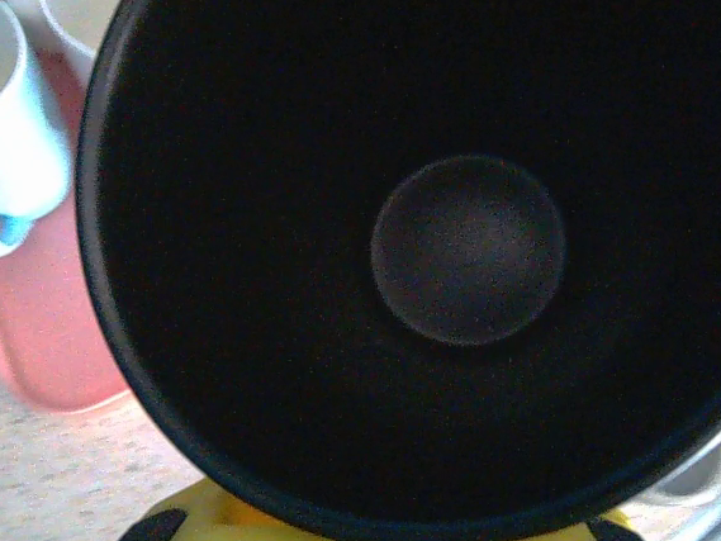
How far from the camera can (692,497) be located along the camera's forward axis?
193mm

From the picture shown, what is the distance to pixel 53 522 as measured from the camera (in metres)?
0.241

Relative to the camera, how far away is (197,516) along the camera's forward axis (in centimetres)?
6.2

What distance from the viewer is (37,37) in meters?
0.233

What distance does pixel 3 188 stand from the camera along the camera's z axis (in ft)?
0.765

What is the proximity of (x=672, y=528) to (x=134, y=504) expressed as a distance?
32.4 cm

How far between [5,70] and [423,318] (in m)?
0.212

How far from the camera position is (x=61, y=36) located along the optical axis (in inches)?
8.39

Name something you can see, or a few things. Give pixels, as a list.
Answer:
- black mug (466, 248)

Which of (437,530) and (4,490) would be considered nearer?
(437,530)

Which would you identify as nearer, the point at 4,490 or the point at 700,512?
the point at 4,490

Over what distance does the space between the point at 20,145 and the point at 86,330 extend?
0.101m

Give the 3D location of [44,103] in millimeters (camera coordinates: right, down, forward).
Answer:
(-142, -75, 227)

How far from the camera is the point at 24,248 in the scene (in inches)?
10.96

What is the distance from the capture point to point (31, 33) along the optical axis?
232mm

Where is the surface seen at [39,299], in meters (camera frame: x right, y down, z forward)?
(-0.174, 0.016, 0.271)

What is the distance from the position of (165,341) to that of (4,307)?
0.855ft

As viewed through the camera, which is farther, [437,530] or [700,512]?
[700,512]
